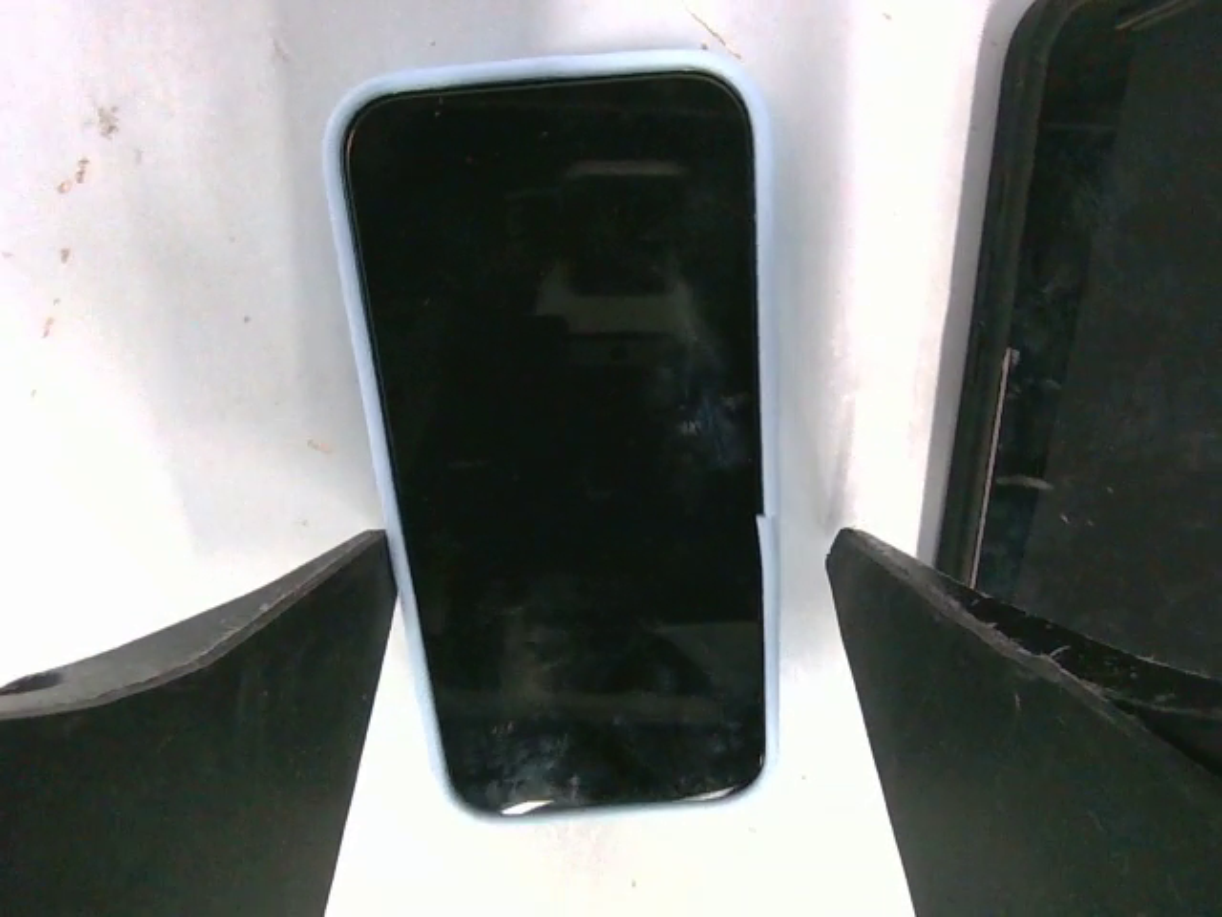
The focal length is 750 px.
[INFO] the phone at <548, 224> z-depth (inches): 5
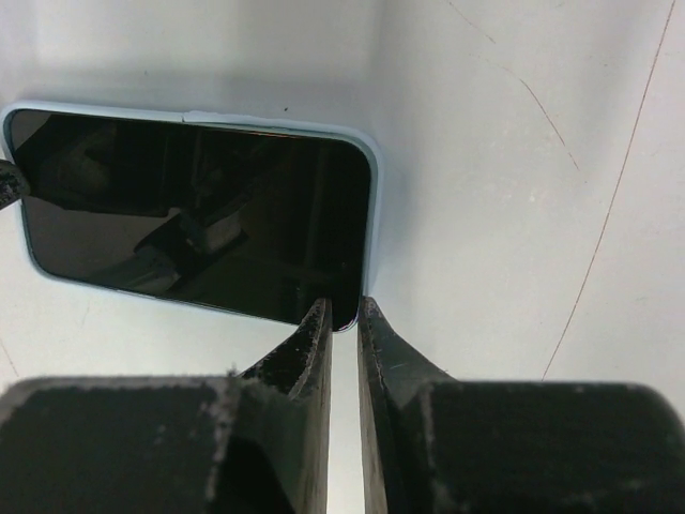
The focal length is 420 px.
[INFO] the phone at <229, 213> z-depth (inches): 6
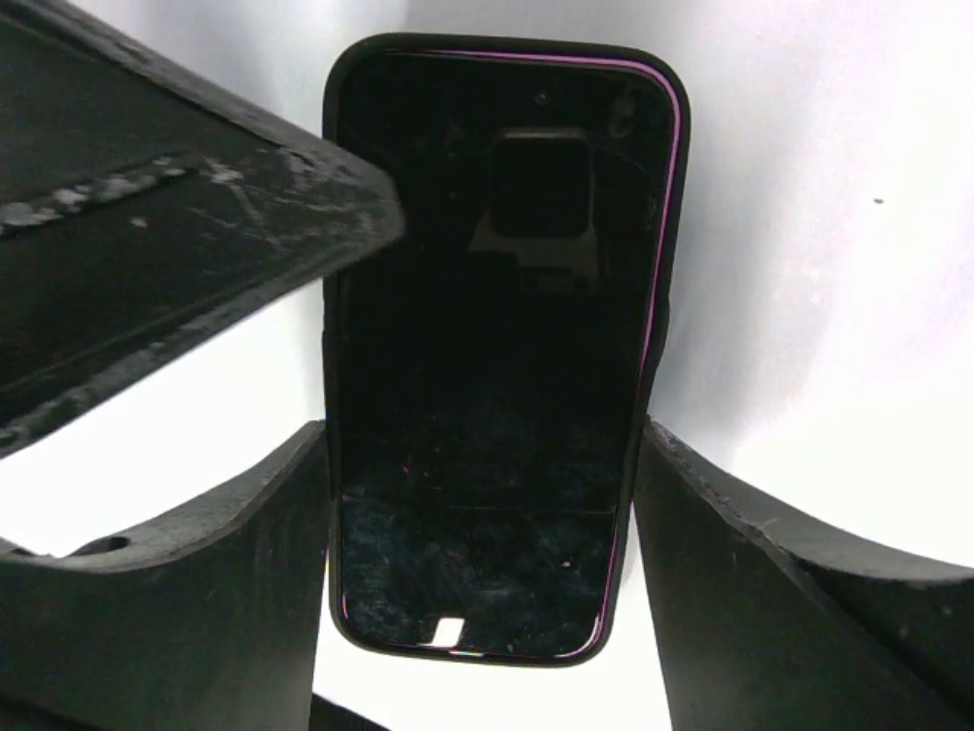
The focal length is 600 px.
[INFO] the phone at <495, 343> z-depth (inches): 6
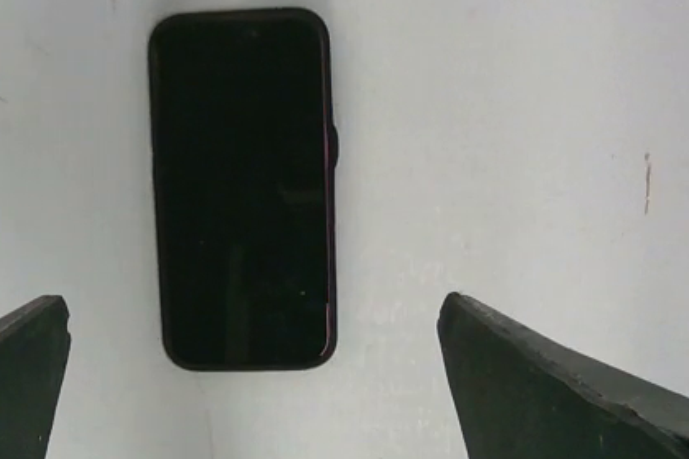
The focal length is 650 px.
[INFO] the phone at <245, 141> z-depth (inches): 11
